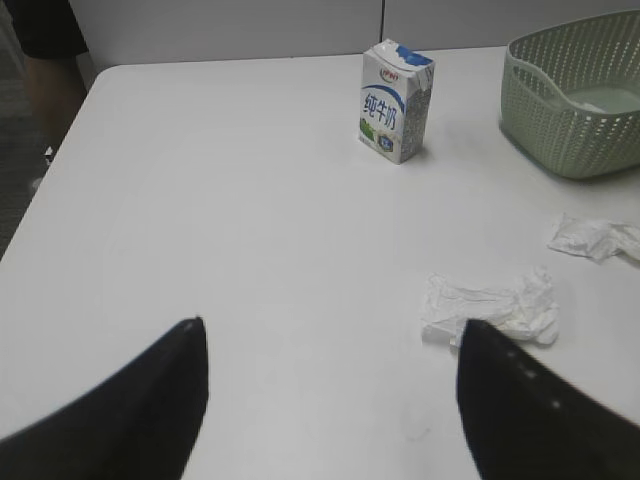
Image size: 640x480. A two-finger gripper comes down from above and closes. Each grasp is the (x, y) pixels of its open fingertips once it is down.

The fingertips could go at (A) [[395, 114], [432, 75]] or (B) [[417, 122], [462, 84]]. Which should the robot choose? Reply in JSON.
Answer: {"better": "A", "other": "misses"}

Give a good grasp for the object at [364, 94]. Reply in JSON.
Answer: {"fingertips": [[357, 73], [439, 90]]}

